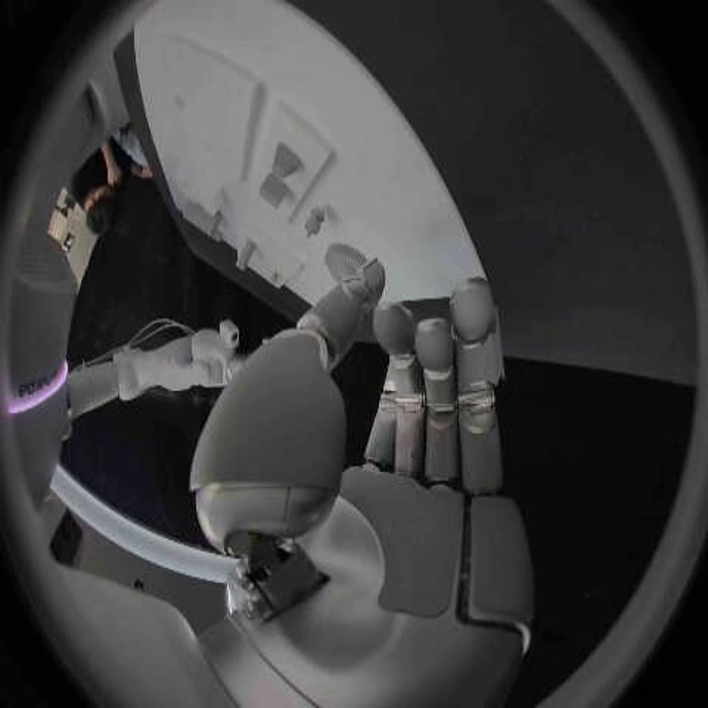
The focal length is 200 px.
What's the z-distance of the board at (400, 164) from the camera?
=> Its depth is about 0.110 m.
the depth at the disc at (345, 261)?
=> That's 0.215 m.
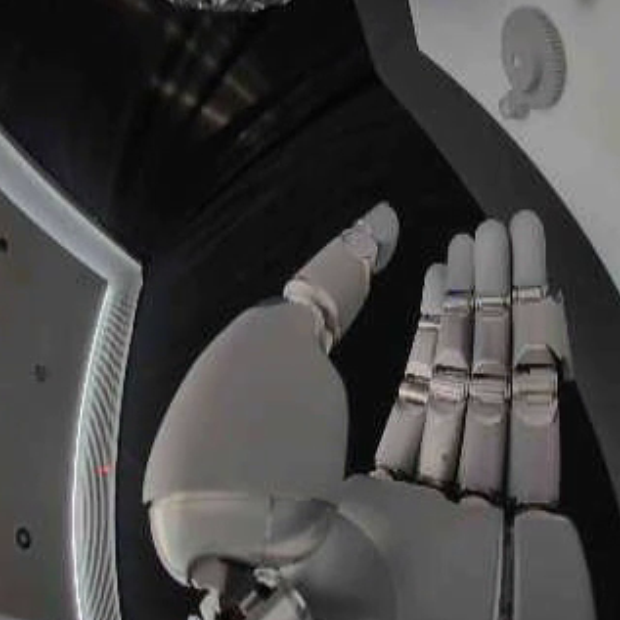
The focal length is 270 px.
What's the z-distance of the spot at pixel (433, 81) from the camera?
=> Its depth is about 0.334 m.
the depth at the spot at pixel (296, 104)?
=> That's 1.289 m.
